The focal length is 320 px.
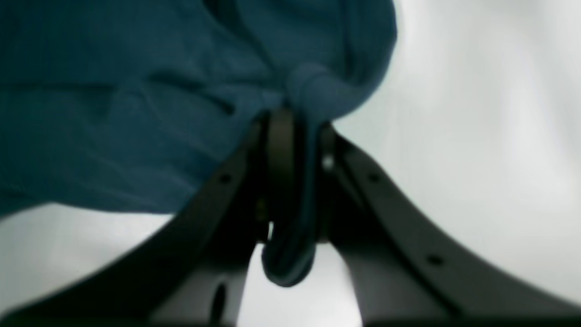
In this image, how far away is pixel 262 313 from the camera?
0.173m

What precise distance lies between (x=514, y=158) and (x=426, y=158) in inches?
1.41

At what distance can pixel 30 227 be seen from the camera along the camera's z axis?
0.810ft

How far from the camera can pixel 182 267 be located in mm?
57

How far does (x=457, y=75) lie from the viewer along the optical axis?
0.469 feet

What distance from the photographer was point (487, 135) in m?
0.138

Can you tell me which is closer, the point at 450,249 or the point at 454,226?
the point at 450,249

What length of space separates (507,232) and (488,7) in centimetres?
10.2

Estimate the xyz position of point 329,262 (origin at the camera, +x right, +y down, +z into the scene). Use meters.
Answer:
(0.020, 0.050, 0.162)

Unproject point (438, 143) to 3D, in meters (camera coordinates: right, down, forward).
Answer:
(0.069, -0.010, 0.145)

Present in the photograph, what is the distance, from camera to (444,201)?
143 mm

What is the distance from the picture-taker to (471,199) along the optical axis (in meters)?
0.139

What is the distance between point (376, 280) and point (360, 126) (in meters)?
0.098

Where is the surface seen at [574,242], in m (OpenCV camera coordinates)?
(0.115, 0.032, 0.125)

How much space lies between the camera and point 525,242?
0.131 meters

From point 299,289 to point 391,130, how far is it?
3.72 inches

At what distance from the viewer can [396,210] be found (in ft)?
0.231

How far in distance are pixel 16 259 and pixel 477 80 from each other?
1.104ft

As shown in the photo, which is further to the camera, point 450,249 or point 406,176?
point 406,176

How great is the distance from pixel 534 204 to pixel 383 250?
105 mm

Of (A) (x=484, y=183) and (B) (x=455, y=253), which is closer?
(B) (x=455, y=253)
